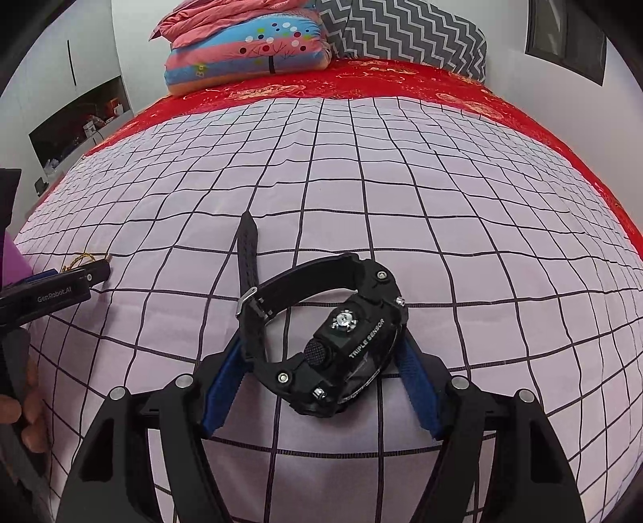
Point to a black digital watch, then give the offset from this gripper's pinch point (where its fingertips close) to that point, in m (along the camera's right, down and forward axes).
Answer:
[333,342], offset (0.002, -0.015, -0.052)

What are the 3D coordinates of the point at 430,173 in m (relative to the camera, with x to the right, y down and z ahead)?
(0.105, -0.099, 0.212)

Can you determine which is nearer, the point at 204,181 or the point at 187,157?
the point at 204,181

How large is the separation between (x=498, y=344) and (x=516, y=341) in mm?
15

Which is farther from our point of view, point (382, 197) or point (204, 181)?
point (204, 181)

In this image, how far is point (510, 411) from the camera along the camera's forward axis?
0.06 metres

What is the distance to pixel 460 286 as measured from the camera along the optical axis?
0.13 meters

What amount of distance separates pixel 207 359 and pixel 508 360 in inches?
5.87

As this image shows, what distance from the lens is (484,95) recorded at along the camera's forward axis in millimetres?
668

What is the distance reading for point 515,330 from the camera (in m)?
0.11

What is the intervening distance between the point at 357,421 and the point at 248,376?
0.06m

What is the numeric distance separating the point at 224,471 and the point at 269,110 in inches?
18.11

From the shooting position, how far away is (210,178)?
21.8cm

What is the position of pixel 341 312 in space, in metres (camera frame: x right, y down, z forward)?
(0.006, 0.013, 0.085)

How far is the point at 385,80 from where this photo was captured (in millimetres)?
590

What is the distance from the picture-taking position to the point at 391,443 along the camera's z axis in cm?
8.6

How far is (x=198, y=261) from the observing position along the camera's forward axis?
0.15m

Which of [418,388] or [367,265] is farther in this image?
[367,265]
